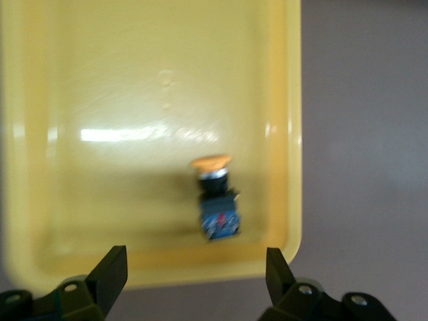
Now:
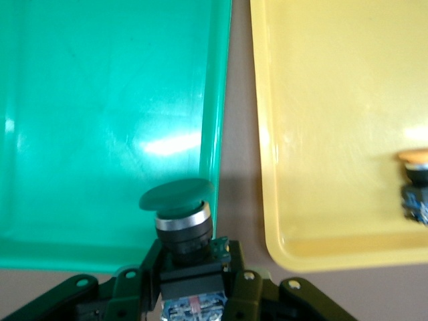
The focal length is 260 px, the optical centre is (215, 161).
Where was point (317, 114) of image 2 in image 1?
[104, 109]
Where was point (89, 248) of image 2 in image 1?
out of view
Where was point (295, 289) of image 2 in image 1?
on the gripper
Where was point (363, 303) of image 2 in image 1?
out of view
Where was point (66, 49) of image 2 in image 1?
out of view
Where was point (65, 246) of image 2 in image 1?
out of view
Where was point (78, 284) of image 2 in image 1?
on the gripper
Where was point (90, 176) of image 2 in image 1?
out of view
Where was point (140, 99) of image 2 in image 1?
out of view
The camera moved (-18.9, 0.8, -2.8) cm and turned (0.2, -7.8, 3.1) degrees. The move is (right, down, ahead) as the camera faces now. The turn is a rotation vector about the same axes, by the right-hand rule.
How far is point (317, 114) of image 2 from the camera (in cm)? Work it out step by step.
In image 1: (104, 109)
Lens distortion: small
Corrected for the turn = (104, 109) rotated by (-0.2, 7.8, -3.1) degrees = (141, 117)
Shift in x = 141 − 317 = -176 px
Pixels from centre = 141 − 215 = -74 px
Depth = (focal length × move right − pixels from centre × move ahead) ÷ shift = (260 × (-18.9) − (-74) × (-2.8)) ÷ (-176) = (-4914 − 207.2) ÷ (-176) = -5121.2 ÷ (-176) = 29.1 cm
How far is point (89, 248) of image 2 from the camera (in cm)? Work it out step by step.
In image 1: out of view, so can't triangulate
Depth ≈ 27.4 cm
